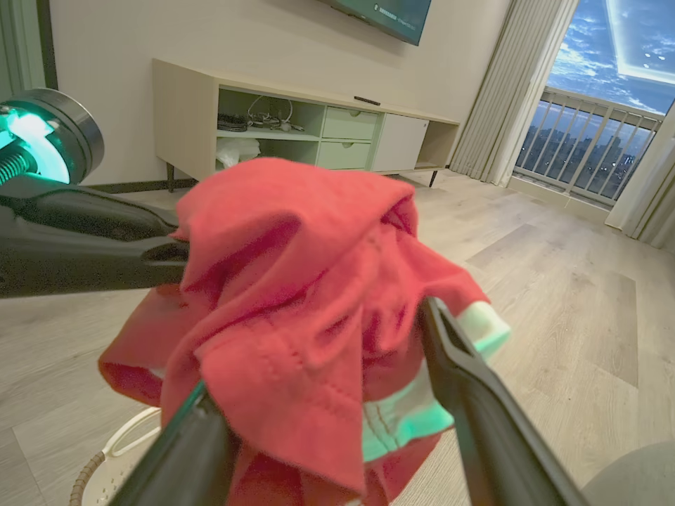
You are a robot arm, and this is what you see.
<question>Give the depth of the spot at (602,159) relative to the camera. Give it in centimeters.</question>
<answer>303.5 cm</answer>
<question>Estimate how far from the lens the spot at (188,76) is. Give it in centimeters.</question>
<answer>119.5 cm</answer>
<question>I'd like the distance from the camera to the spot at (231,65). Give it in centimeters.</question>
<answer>146.9 cm</answer>
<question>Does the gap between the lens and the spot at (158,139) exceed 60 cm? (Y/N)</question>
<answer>Y</answer>
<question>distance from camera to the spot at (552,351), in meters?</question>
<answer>1.085 m</answer>
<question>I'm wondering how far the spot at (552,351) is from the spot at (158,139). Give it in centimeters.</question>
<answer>162.6 cm</answer>
